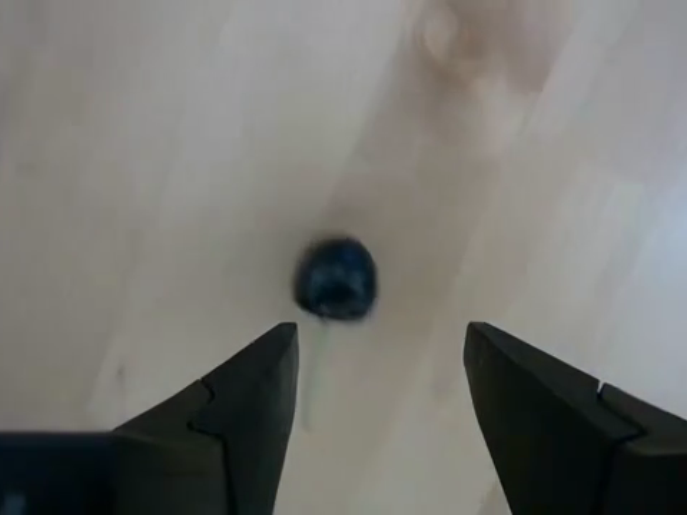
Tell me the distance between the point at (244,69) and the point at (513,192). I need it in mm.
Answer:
108
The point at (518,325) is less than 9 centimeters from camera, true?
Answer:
no
